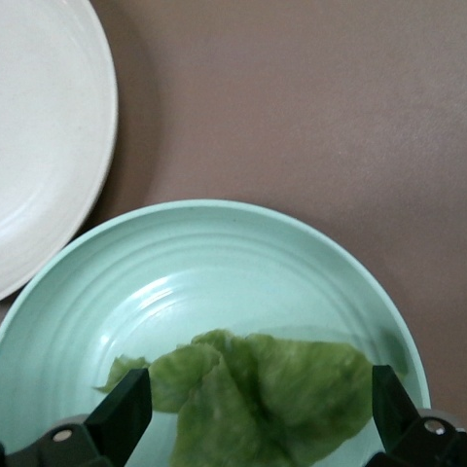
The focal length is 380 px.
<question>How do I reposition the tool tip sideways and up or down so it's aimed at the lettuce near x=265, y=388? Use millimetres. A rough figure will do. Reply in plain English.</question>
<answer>1 millimeter right and 7 millimeters down in the gripper's frame.</answer>
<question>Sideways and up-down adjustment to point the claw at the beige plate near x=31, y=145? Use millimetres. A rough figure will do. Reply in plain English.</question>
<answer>About 117 millimeters left and 101 millimeters up.</answer>
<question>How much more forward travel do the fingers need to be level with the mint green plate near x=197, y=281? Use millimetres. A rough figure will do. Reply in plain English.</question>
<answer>Looks like 23 millimeters.</answer>
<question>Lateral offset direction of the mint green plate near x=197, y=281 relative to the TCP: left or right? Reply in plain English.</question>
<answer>Confirmed: left.</answer>
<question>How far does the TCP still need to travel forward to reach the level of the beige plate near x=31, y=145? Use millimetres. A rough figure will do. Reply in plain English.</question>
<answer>That'd be 37 millimeters.</answer>
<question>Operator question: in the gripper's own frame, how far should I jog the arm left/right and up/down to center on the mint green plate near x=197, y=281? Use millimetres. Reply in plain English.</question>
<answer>In the gripper's own frame, pointing the fingers straight at the mint green plate near x=197, y=281 calls for a shift of 32 millimeters left and 35 millimeters up.</answer>
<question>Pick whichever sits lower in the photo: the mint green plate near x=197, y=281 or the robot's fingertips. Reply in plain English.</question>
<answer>In the photo, the robot's fingertips appear lower than the mint green plate near x=197, y=281.</answer>
